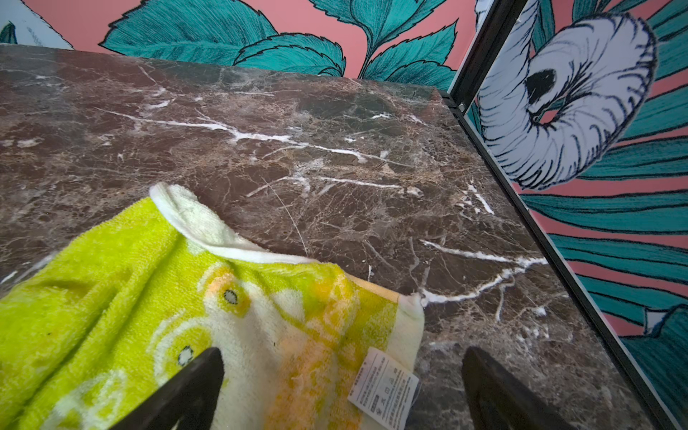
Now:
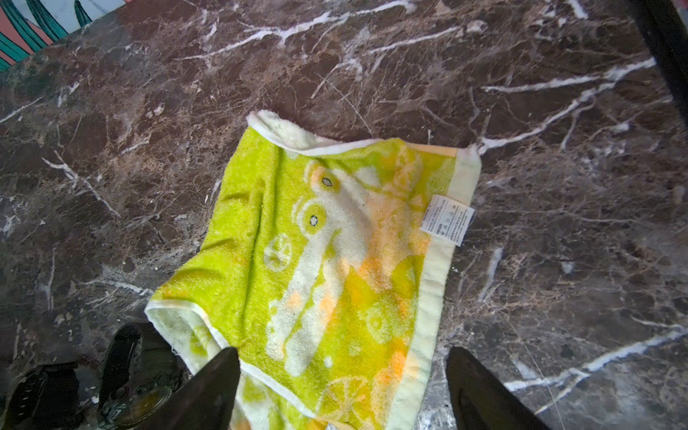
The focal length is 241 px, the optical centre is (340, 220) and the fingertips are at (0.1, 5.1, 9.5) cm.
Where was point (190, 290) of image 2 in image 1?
out of view
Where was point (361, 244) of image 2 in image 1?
[254, 415]
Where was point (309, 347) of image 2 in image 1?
out of view
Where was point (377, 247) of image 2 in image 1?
[279, 423]
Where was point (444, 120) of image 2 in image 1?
[385, 260]
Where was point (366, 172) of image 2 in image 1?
[290, 297]
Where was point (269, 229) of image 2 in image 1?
[94, 356]
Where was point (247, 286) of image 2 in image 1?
out of view
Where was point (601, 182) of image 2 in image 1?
[539, 367]
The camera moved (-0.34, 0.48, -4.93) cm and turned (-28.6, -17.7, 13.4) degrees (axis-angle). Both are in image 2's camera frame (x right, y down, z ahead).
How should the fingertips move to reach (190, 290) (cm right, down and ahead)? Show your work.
In image 1: out of view, so can't triangulate
Estimated depth ≈ 21.3 cm
Right of the camera ≈ -13.3 cm
Down from the camera ≈ 5.7 cm
From the fingertips = (right, down, depth) - fingertips = (-13.3, 5.7, 21.3) - (0.1, 5.1, 9.5) = (-13.4, 0.6, 11.8) cm
Between the fingers? no
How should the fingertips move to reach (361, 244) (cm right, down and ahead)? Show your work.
In image 1: (254, 415)
Lens distortion: small, but non-square pixels can throw off triangulation
Estimated depth ≈ 20.2 cm
Right of the camera ≈ 1.8 cm
Down from the camera ≈ 1.8 cm
From the fingertips = (right, down, depth) - fingertips = (1.8, 1.8, 20.2) - (0.1, 5.1, 9.5) = (1.7, -3.3, 10.7) cm
Between the fingers? no
